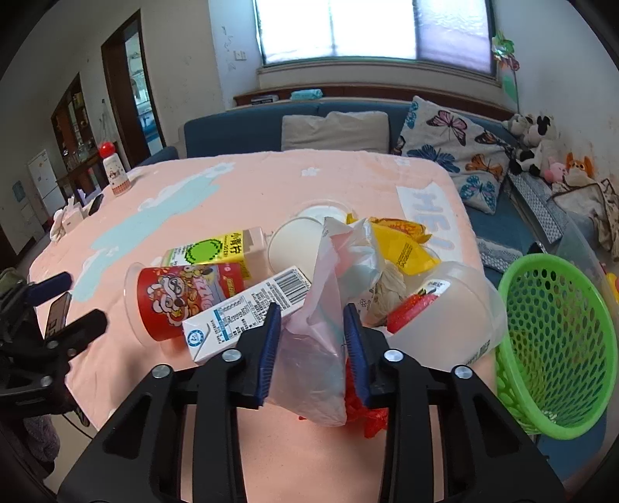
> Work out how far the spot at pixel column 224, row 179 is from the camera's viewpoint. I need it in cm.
Around 52.3 cm.
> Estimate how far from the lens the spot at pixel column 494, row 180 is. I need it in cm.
I'd say 86.6 cm.
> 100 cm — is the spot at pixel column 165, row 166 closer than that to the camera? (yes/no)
Yes
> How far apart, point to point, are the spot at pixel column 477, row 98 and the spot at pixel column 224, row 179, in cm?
roughly 196.1 cm
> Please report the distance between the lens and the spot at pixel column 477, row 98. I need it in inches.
Somewhere near 49.0 in.
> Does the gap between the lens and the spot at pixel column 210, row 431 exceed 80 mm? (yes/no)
No
